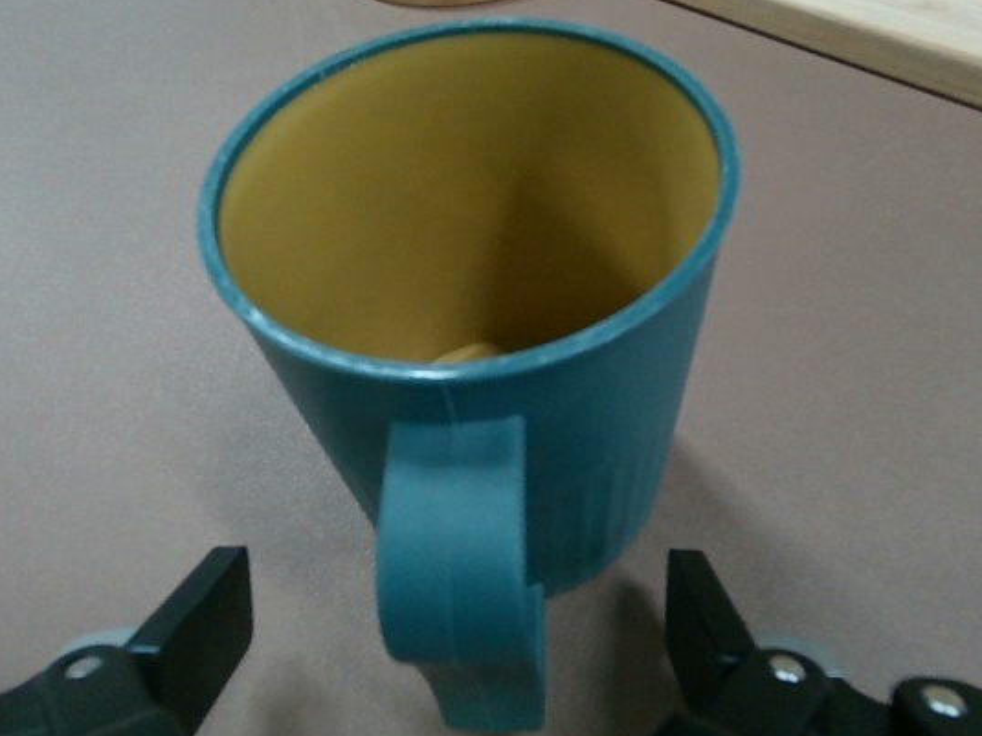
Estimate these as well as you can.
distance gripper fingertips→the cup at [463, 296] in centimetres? Roughly 7.2cm.
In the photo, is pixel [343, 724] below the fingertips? Yes.
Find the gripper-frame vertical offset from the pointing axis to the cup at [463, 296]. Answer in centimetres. 6.7cm up.
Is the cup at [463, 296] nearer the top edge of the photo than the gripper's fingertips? Yes.
